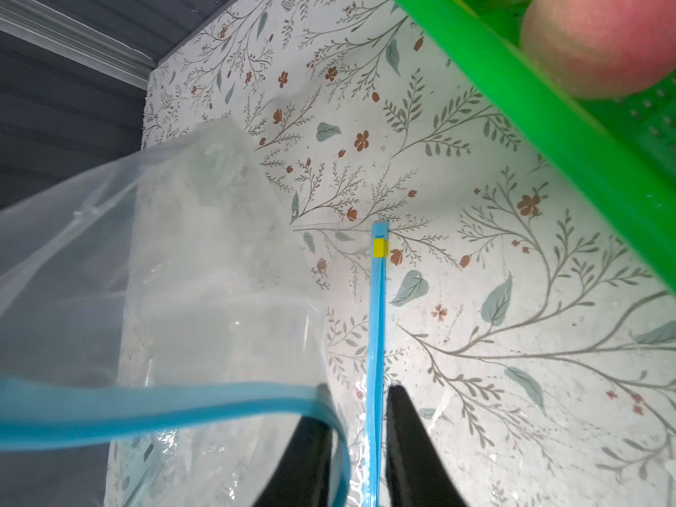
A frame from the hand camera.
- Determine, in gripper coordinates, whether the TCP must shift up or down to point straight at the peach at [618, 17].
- Up
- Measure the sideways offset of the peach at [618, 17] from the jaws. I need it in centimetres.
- Right by 9.8 cm
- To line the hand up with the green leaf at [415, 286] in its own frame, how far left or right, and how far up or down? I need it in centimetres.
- Right by 3.7 cm; down by 5.2 cm
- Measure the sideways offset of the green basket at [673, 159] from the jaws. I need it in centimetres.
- Right by 15.1 cm
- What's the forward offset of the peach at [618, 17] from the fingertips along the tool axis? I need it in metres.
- 0.079 m
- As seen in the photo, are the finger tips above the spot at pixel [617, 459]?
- Yes
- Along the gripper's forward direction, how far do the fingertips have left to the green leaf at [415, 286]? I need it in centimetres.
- 12.3 cm
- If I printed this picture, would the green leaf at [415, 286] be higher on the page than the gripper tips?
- Yes
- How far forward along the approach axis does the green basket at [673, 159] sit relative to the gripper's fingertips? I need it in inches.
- 3.5 in
